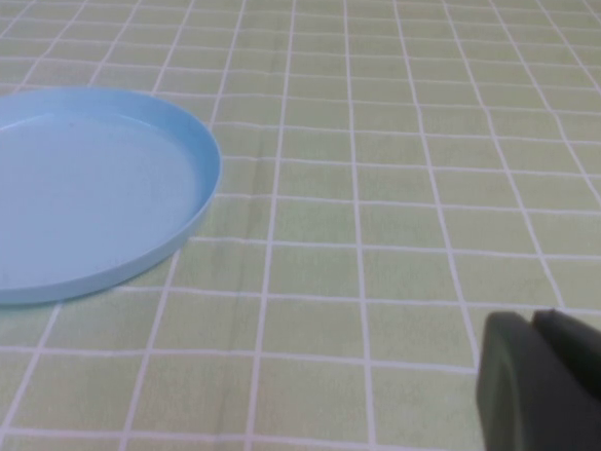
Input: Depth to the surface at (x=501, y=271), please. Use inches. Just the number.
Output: 13.4
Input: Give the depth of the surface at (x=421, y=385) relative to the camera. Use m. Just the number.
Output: 0.280
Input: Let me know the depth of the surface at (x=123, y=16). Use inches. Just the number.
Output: 22.7
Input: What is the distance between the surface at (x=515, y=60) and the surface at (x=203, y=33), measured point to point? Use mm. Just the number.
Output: 270
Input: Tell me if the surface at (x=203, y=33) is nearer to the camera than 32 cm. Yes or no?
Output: No.
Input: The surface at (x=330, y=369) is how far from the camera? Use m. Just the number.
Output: 0.284
